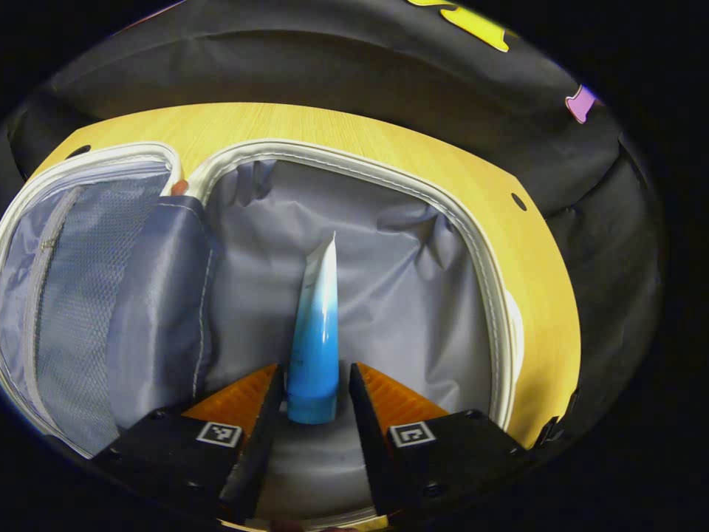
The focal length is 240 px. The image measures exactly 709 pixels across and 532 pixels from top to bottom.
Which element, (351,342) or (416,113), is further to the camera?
(416,113)

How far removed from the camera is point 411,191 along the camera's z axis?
16.6 centimetres

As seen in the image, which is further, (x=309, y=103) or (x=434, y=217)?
(x=309, y=103)

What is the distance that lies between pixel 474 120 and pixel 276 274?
47.3 centimetres

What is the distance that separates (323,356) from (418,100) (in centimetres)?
42.7

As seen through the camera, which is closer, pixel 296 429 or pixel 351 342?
pixel 296 429

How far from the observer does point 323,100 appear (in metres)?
0.28

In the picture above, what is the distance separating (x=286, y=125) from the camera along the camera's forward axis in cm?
25.4

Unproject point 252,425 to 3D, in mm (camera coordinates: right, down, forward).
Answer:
(-36, 69, 62)

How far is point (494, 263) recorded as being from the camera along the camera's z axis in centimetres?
14.3

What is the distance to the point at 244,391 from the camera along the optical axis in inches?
3.48

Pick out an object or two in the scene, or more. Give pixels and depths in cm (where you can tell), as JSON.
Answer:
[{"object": "blue-and-white tube", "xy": [314, 332], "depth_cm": 12.3}, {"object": "white suitcase", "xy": [367, 166], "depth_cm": 15.4}, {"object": "zipped mesh pocket", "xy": [64, 280]}]

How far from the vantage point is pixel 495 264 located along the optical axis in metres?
0.14

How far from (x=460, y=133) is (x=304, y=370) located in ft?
1.66

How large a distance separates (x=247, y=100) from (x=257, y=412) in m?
0.42

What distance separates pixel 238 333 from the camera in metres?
0.12

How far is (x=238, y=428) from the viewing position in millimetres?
55

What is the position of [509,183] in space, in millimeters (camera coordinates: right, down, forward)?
(385, -222, 444)
